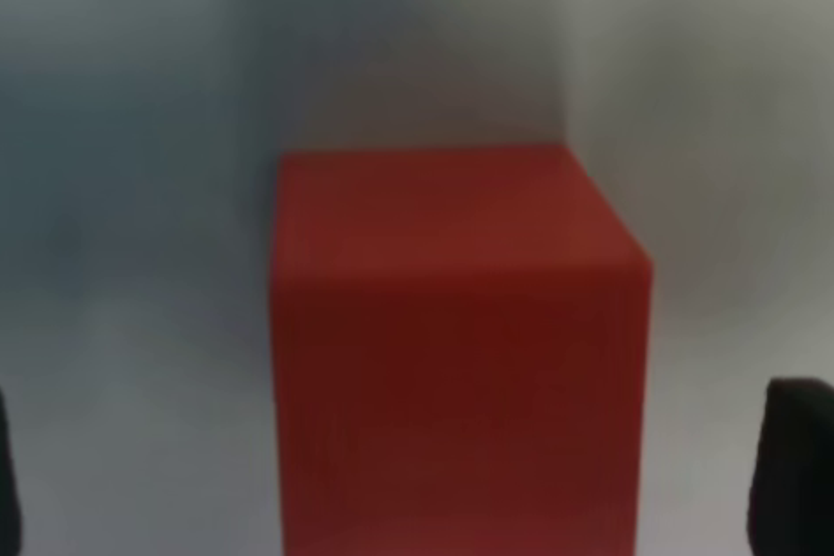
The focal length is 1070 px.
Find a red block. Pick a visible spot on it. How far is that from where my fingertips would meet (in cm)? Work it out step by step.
Where the fingertips would meet: pixel (400, 415), depth ≈ 12.4 cm
Red block: pixel (461, 345), depth ≈ 11.8 cm
Forward = object depth - fingertip depth = 11.8 - 12.4 = -0.6 cm
Right of the fingertips ≈ 0.7 cm
Down from the fingertips ≈ -0.9 cm
Distance = √(forward² + right² + down²) = √((-0.6)² + 0.7² + (-0.9)²) = 1.3 cm
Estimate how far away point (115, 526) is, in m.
0.17
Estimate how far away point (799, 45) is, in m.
0.15
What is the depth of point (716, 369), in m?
0.17
